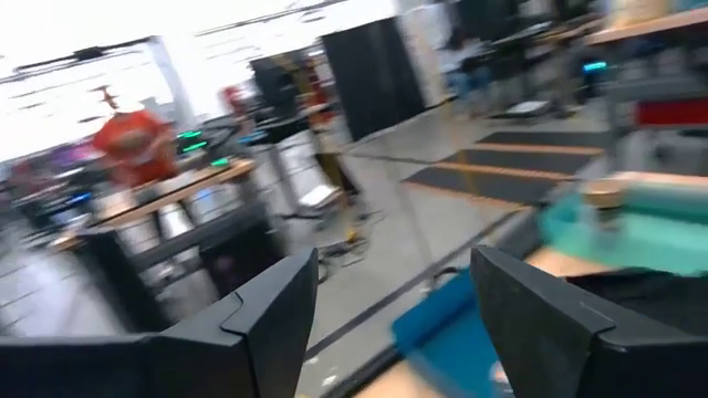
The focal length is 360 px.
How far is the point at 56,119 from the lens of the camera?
156.33 inches

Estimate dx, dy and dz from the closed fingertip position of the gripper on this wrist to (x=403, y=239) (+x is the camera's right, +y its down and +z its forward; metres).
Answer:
(0.347, 0.265, 2.641)

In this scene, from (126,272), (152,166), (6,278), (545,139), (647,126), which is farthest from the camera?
(6,278)

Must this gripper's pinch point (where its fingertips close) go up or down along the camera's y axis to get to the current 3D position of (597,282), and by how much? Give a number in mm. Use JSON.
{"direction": "down", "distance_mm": 88}

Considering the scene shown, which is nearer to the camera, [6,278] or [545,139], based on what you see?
[545,139]

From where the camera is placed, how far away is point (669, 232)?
23.66 inches

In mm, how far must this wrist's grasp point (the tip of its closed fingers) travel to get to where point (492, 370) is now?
436

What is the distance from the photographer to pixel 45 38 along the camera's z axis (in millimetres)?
3871

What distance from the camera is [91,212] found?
8.795 feet

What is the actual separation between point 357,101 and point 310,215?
289.4 centimetres

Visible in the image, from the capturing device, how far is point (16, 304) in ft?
11.258

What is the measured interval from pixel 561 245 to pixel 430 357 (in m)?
0.311

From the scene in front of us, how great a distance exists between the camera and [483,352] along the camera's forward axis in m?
0.491

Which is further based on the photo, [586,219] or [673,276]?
[586,219]

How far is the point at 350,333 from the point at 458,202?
1584mm

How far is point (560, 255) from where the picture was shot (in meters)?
0.626

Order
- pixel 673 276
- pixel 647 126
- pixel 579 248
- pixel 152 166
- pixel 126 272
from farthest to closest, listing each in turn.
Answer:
pixel 152 166, pixel 647 126, pixel 126 272, pixel 579 248, pixel 673 276

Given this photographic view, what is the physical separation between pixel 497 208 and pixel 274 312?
289.6cm

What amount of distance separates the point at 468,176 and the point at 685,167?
1.583 m

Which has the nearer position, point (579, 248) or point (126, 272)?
point (579, 248)

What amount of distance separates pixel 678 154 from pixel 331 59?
14.690 feet

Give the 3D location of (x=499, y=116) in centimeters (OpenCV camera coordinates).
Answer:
(200.8, -120.6, 501.2)

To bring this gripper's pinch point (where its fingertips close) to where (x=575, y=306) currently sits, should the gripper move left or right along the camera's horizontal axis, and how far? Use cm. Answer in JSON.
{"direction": "right", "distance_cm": 3.1}

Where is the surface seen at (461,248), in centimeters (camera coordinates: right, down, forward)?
(70.5, 30.8, 239.6)

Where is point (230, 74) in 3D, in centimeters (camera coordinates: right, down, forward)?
(-170.4, -172.8, 481.5)

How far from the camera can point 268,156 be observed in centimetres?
385.9

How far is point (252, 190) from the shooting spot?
318.3 cm
